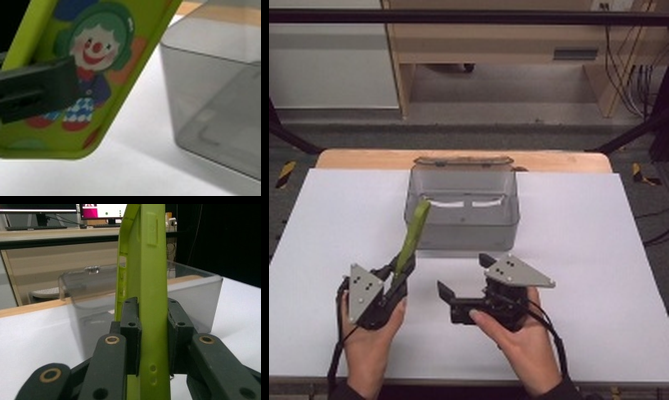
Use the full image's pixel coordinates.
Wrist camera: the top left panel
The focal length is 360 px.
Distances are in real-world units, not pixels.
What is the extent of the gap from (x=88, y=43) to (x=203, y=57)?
9.1 cm

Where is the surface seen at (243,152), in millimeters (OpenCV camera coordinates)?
(81, 39, 259)

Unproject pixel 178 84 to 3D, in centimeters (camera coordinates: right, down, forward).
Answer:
(3.5, -1.0, 26.8)

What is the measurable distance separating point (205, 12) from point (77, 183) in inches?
7.03

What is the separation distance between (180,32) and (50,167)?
161 millimetres

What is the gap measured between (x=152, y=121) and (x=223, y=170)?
90mm

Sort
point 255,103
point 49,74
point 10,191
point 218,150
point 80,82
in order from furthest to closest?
point 10,191 → point 218,150 → point 255,103 → point 80,82 → point 49,74

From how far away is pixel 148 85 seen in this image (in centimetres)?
40.2

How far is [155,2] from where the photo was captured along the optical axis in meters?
0.187

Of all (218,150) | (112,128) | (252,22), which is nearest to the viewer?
(218,150)

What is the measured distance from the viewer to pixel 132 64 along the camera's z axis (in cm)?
20.3

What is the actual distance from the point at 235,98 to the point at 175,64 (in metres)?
0.049

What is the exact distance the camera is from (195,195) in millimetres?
265

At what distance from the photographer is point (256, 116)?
9.23 inches

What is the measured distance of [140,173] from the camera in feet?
0.962

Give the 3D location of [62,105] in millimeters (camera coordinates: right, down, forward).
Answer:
(-32, 3, 168)

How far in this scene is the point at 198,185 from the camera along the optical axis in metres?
0.273

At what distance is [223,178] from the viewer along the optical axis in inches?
10.78

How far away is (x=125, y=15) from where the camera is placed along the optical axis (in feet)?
0.594

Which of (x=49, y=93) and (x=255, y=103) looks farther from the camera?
(x=255, y=103)

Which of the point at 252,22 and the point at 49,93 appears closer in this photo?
the point at 49,93

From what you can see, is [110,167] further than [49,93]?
Yes

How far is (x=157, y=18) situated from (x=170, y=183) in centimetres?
13.9
